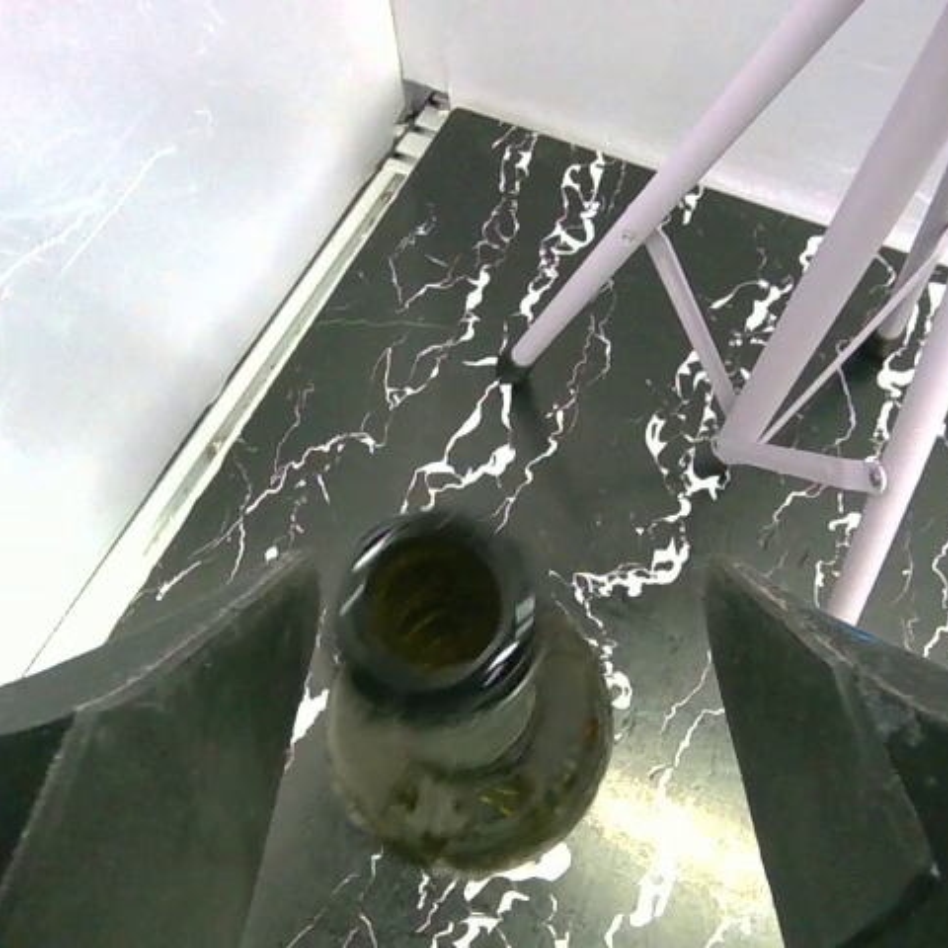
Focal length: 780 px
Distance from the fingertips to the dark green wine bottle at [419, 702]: five centimetres.
